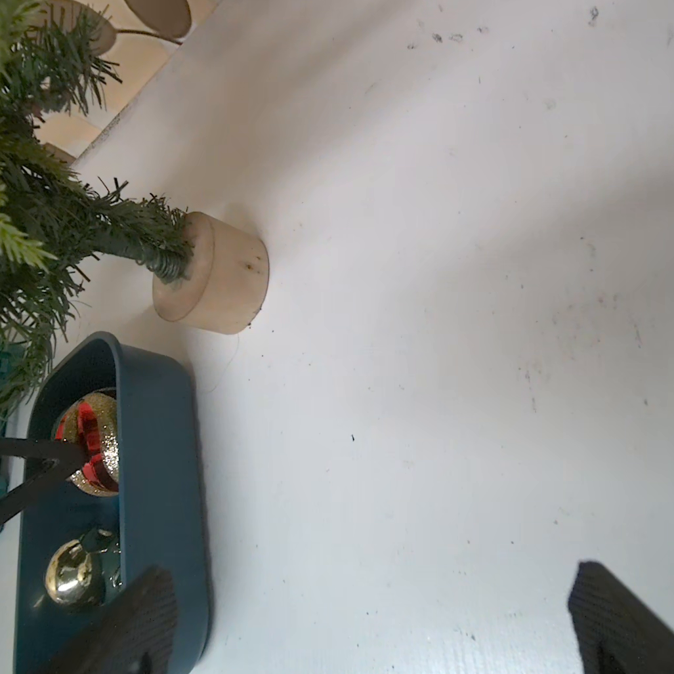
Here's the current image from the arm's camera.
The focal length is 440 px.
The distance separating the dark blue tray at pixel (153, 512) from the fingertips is 25.5 cm.
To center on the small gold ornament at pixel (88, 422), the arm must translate left.
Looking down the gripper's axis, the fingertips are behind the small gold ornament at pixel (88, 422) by 21.4 cm.
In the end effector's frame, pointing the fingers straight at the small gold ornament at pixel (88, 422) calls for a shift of 21.6 cm left and 11.6 cm down.
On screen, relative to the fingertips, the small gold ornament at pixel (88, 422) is higher.
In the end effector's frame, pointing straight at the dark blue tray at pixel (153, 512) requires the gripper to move down.
